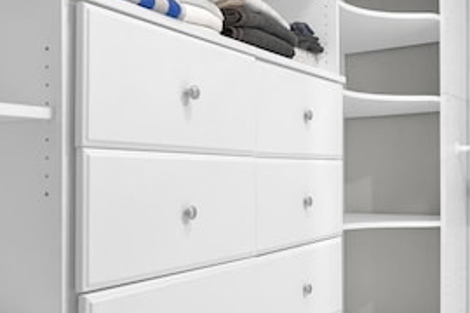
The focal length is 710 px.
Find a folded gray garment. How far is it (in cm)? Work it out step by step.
Pixel: (258, 23)
Endpoints: (221, 9), (296, 37)
Size in the image = sqrt((296 - 221)^2 + (37 - 9)^2) = 80 px
Physical size: about 21.6 cm
Depth = focal length * physical size / size in the image = 710 * 21.6 / 80 = 191.7 cm
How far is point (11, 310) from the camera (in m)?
1.394
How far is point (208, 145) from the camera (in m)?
1.633
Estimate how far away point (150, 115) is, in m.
1.485
